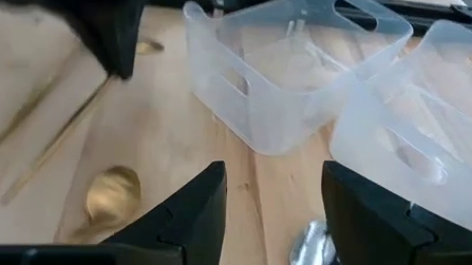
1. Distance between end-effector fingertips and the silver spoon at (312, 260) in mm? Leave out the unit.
145
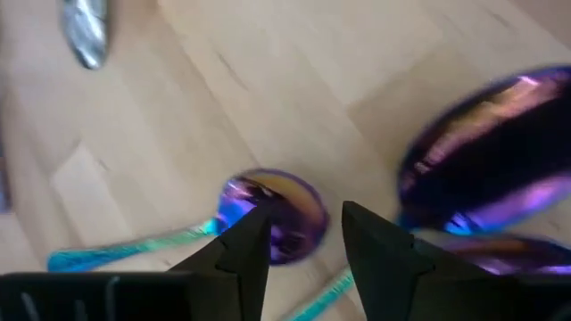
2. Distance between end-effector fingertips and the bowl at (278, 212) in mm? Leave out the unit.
14
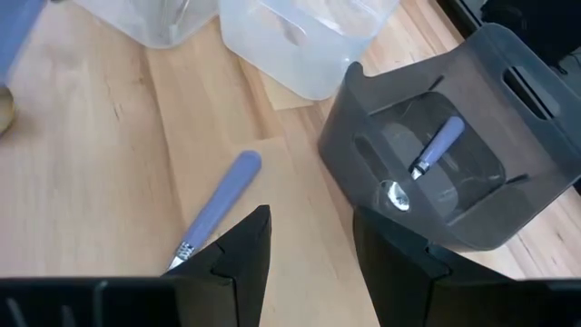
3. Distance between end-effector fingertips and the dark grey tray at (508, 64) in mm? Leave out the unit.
268
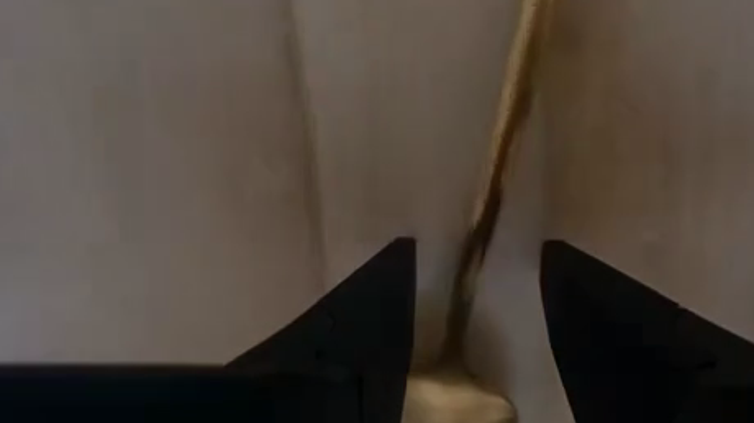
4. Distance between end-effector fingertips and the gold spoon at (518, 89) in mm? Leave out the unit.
37
